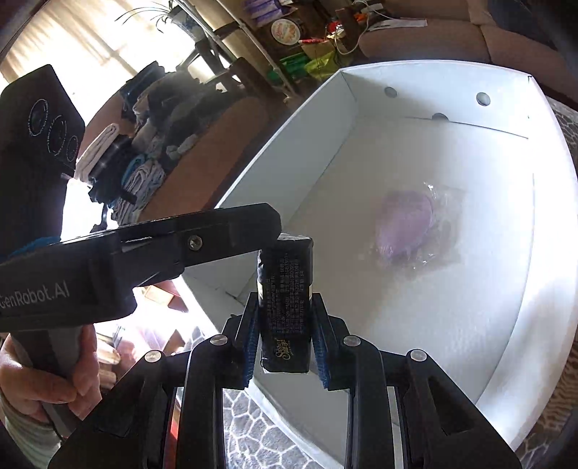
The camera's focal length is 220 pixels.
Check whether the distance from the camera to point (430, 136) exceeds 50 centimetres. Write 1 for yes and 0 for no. 0
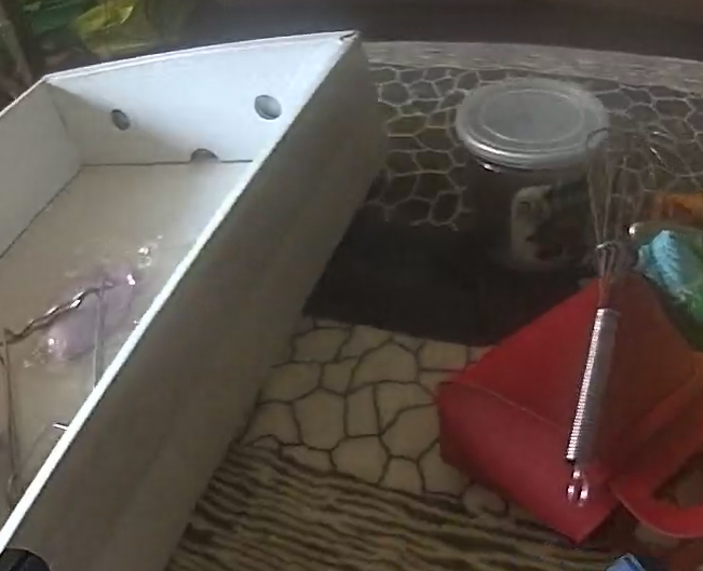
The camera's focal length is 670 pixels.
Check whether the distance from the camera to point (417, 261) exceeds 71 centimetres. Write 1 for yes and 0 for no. 0
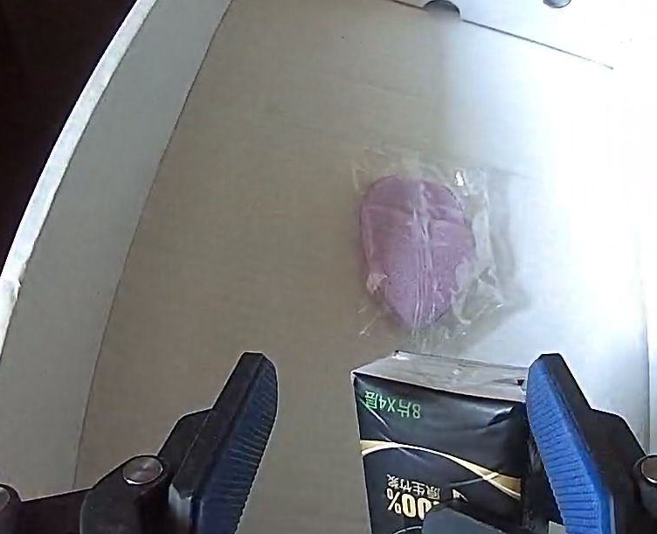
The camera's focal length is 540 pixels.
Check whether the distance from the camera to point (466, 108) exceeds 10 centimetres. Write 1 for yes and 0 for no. 1
